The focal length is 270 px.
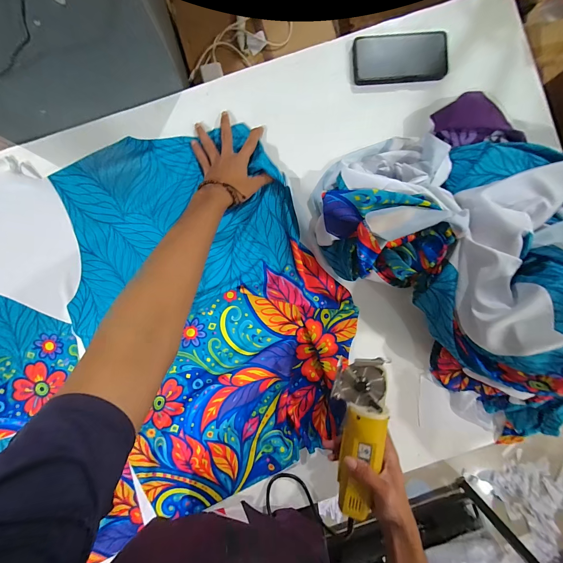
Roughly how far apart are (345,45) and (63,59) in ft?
1.461

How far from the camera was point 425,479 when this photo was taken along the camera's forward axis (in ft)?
4.802

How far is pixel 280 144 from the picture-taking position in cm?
49.4

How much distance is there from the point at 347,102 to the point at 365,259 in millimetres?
311

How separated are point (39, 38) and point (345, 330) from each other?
599 mm

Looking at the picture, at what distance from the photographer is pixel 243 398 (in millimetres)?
498

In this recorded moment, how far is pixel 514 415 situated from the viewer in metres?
0.452

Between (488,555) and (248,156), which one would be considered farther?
(488,555)

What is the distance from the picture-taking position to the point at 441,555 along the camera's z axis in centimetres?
109.3

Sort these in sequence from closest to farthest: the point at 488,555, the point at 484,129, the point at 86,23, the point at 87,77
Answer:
the point at 86,23 → the point at 87,77 → the point at 484,129 → the point at 488,555

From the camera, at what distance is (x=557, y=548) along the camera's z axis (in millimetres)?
1225

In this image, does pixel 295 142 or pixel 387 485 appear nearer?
pixel 387 485

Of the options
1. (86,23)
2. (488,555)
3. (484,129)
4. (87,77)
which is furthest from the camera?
(488,555)

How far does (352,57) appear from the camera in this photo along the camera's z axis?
482 mm

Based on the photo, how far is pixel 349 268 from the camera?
439 mm

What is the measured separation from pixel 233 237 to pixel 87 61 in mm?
318

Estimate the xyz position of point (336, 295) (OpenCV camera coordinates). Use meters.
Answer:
(0.102, 0.027, 0.494)

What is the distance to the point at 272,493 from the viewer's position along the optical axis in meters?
0.498

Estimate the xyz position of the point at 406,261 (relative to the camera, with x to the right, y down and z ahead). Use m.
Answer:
(0.197, -0.031, 0.417)

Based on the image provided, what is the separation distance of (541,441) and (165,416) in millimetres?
1695

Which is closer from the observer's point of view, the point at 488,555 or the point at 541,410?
the point at 541,410

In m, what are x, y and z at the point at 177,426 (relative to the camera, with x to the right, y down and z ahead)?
(-0.194, 0.271, 0.497)

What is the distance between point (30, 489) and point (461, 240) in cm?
50.8
